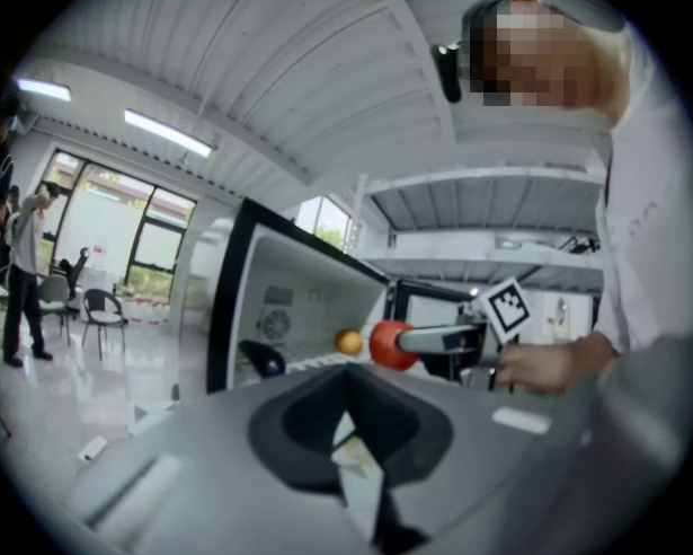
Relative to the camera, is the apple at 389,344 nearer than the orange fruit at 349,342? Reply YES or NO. YES.
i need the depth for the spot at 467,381 Around 17.5 centimetres.
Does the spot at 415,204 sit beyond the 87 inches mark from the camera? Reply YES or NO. NO.
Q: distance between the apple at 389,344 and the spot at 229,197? Around 405.1 centimetres.
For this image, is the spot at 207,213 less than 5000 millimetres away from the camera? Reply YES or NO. YES.
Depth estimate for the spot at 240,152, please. Around 185.1 centimetres.
